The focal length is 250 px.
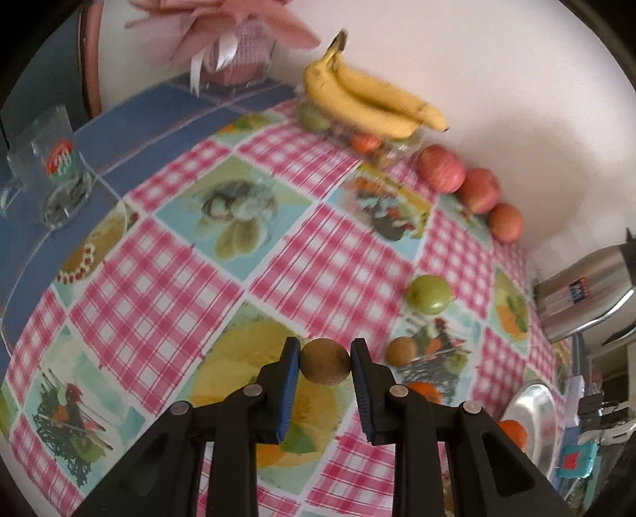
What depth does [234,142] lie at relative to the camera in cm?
25.3

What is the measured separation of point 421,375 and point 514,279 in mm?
277

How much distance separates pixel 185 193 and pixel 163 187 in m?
0.03

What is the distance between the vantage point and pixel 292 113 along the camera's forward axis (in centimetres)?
32.1

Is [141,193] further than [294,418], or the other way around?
[141,193]

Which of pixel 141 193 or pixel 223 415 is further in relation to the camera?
pixel 141 193

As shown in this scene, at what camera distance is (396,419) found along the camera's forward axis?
0.217 ft

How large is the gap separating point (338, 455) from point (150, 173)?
13.07 inches

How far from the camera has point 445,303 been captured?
21.1 centimetres

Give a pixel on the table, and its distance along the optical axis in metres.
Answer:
[167,286], 0.168 metres

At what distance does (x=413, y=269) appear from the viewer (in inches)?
9.93

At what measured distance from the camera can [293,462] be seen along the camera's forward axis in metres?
0.14

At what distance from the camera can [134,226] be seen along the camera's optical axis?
0.18 metres

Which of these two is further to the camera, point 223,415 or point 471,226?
point 471,226

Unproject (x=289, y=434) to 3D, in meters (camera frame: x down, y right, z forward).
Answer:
(0.113, -0.024, 0.153)

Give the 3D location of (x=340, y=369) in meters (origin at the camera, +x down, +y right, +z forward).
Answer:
(0.043, 0.009, 0.113)

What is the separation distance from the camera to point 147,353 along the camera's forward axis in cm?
14.3

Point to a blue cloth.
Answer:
[131, 131]

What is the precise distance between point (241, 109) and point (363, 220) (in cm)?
26.4
